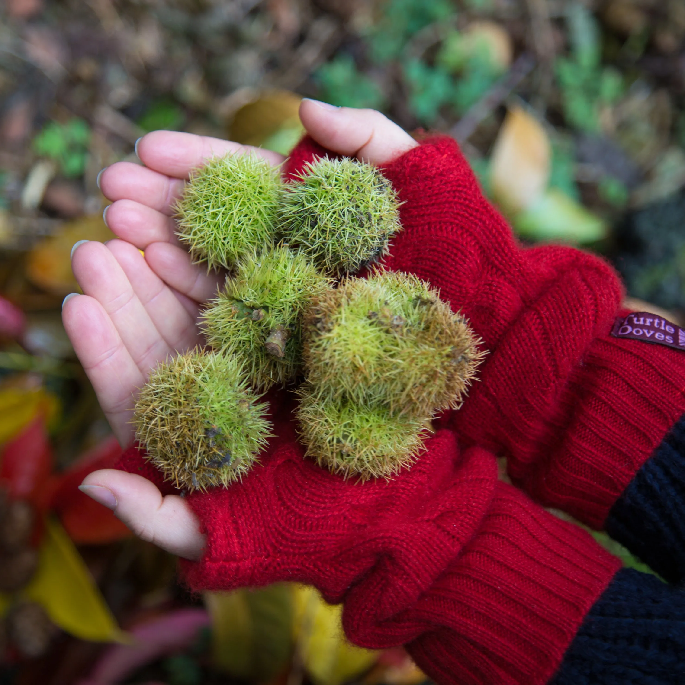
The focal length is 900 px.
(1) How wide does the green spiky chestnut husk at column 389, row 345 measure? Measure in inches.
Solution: Approx. 2.8 inches.
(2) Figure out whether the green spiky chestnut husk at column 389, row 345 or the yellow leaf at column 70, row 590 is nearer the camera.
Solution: The green spiky chestnut husk.
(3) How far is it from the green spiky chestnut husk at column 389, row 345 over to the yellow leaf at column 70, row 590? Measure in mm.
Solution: Approx. 240 millimetres.
